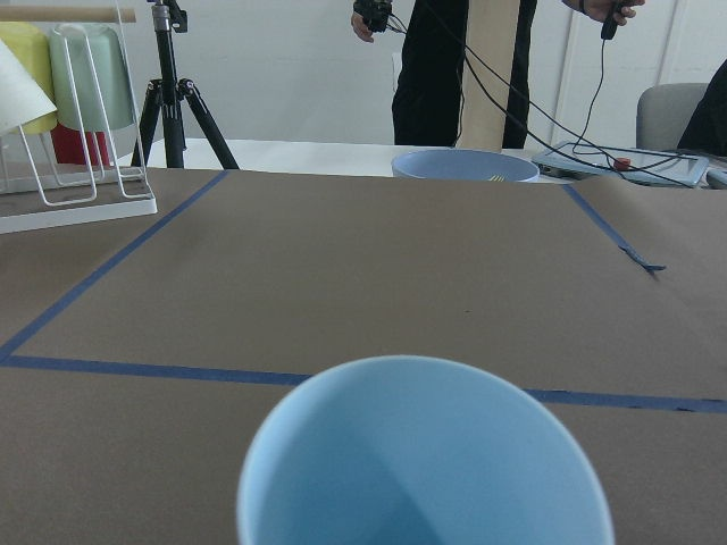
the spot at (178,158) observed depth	0.75m
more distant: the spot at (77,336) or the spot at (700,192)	the spot at (700,192)
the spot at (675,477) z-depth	0.22m
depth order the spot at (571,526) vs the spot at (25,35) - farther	the spot at (25,35)
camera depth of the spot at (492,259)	0.42m
